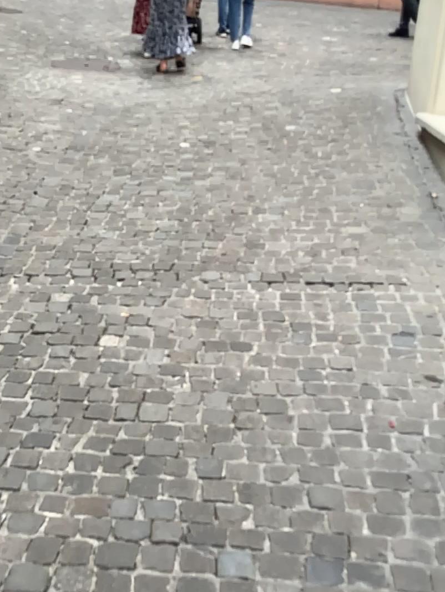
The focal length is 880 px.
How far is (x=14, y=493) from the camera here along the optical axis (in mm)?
2409

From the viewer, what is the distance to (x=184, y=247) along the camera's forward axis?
4242 mm

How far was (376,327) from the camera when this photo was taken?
137 inches

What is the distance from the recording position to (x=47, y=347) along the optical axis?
325cm

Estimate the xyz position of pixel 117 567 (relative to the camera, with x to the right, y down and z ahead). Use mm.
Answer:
(-256, 672, 2134)

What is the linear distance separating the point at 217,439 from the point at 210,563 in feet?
1.91

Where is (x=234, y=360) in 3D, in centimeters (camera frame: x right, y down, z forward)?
(4, 23, 320)

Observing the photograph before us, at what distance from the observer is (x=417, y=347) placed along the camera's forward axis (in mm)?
3332

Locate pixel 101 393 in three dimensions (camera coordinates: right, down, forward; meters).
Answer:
(-0.41, 0.33, 2.94)

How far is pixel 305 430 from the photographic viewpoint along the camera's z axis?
2771 millimetres

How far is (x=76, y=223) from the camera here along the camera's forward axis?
451 cm

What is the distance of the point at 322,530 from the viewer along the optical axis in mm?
2308

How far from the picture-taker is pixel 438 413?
2.89m
